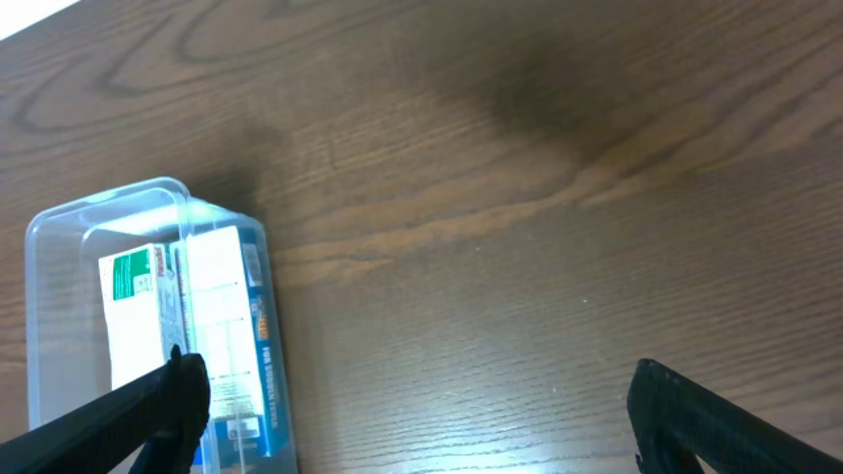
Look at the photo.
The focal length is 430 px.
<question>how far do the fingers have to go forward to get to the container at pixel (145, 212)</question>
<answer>approx. 20 cm</answer>
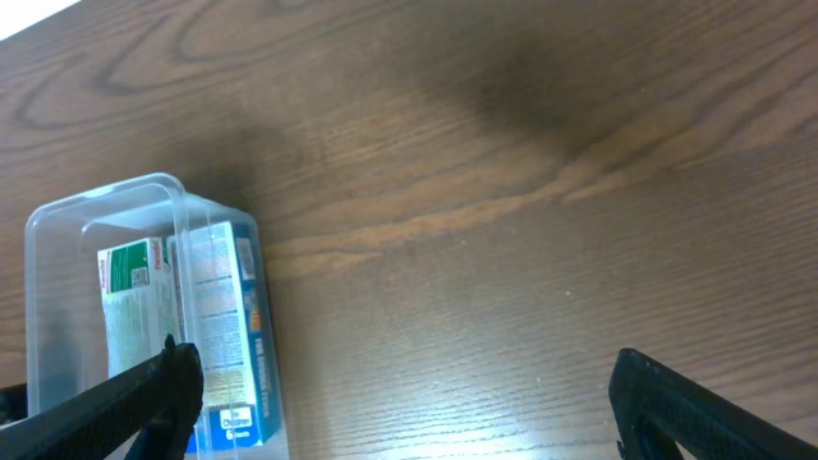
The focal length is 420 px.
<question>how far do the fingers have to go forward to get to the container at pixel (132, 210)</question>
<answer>approx. 21 cm</answer>
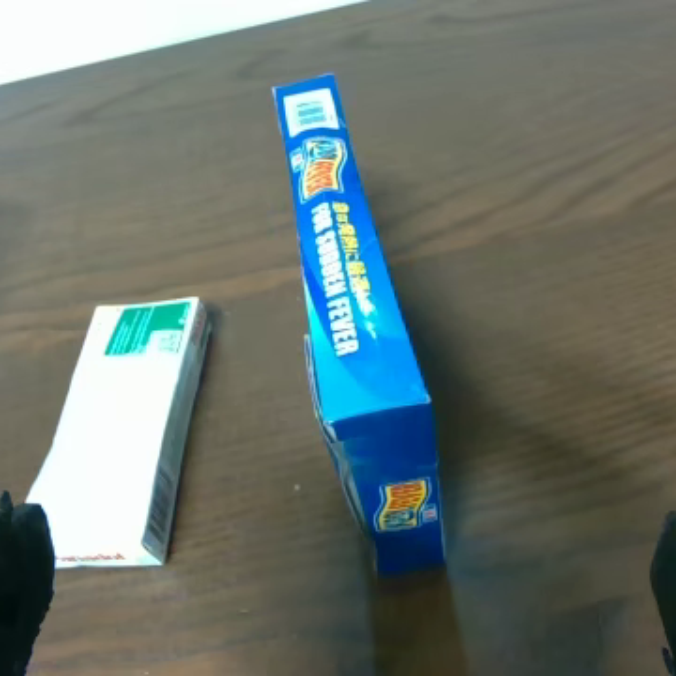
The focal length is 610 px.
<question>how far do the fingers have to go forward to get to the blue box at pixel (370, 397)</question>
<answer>approx. 5 cm</answer>
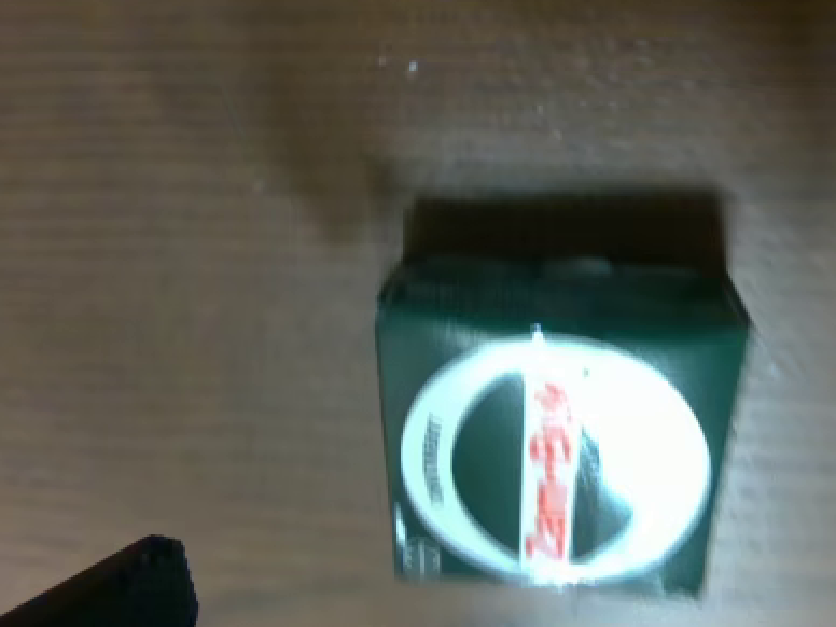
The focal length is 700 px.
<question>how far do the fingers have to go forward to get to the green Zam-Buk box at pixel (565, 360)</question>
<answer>approx. 3 cm</answer>
